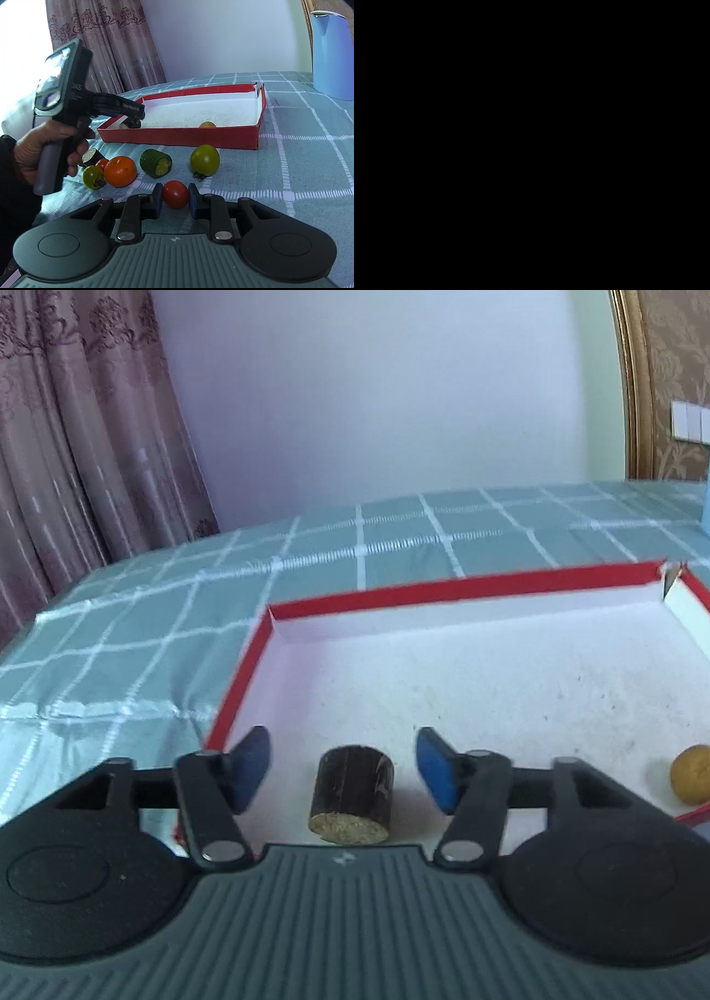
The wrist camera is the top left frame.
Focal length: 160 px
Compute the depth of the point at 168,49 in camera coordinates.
1.229 m

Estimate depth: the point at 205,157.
0.174 m

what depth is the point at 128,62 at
1.095 m

